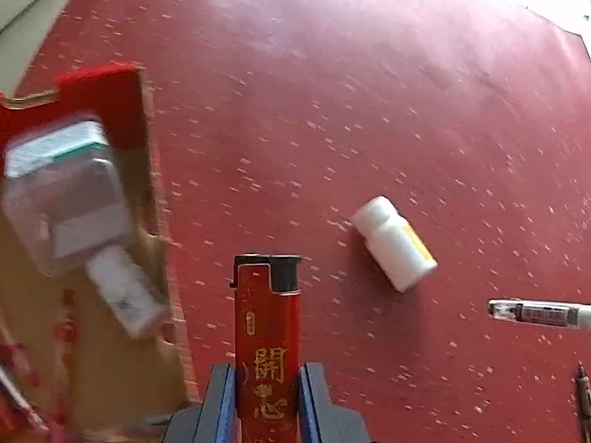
Suppose both were swapped for identical balls at the same spots. Which ball would appear larger, the red lighter or the white bottle @ (395,245)?
the red lighter
To correct an aim that landed on the red lighter when the white bottle @ (395,245) was the target, which way in the image should it move, left or right?
right
Pick the item nearer the photo's right edge: the white bottle @ (395,245) or the red lighter?
the white bottle
If detections are sorted by top-left-origin y in descending order, which comes first, the red lighter or the white bottle @ (395,245)?
the red lighter
To drag the open red cardboard box @ (6,130) away from the centre of the photo, which way should it be pulled, right or left?
left
Would the camera flash's light be stronger by the time it reached the red lighter than at the white bottle @ (395,245)?
yes
